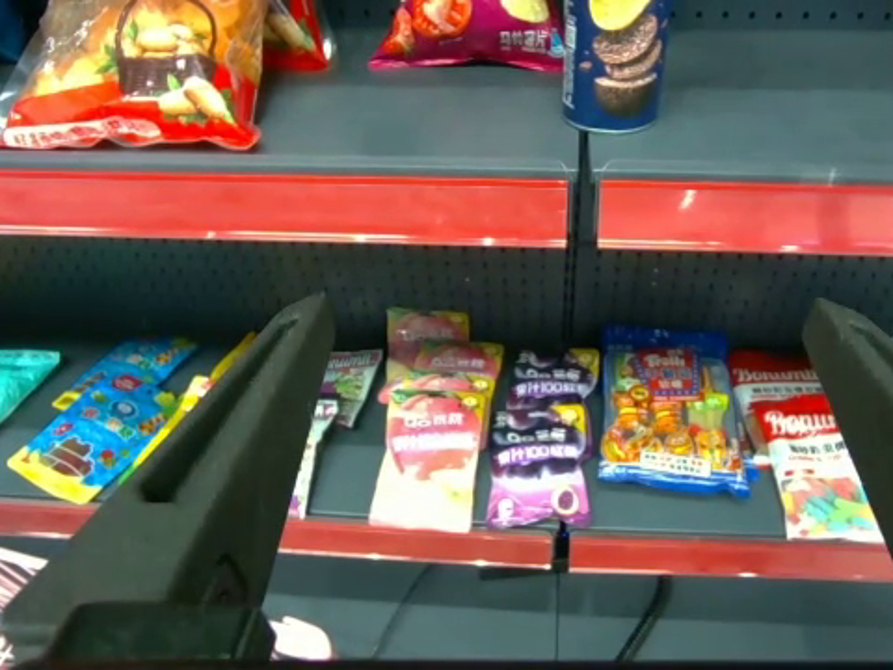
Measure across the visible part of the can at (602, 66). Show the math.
True size ~ 6.2 cm
Opposite edges: (566, 66), (663, 66)
Size in pixels = 663 - 566 = 97 px
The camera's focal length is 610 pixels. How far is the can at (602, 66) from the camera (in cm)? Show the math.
Depth = focal length * true size / size in pixels = 610 * 6.2 / 97 = 39.0 cm
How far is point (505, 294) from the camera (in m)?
0.808
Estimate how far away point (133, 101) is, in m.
0.391
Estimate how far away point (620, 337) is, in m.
0.799
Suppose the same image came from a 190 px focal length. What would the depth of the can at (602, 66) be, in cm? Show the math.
Depth = focal length * true size / size in pixels = 190 * 6.2 / 97 = 12.1 cm
